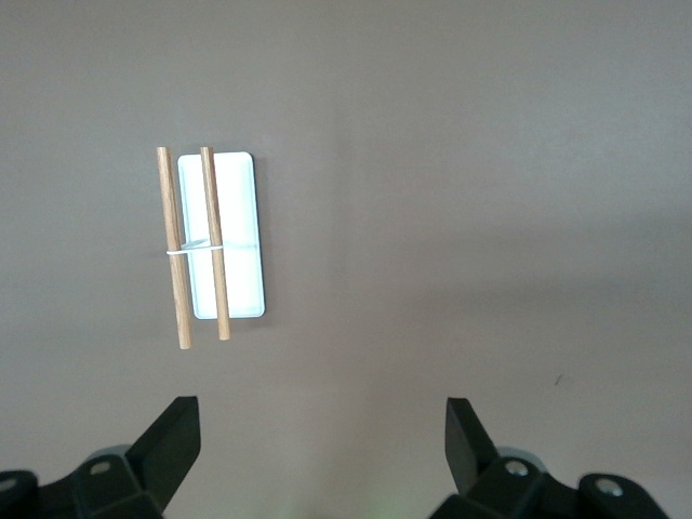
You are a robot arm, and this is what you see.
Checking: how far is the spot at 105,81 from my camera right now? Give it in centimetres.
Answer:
58.8 centimetres
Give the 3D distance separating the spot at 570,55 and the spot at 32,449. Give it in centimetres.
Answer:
101.6 centimetres
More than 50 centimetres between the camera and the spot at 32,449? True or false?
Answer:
true
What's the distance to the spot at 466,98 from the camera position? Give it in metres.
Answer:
0.586 metres
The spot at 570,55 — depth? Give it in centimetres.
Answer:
57.5 centimetres
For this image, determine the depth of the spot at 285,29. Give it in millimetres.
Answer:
575 millimetres
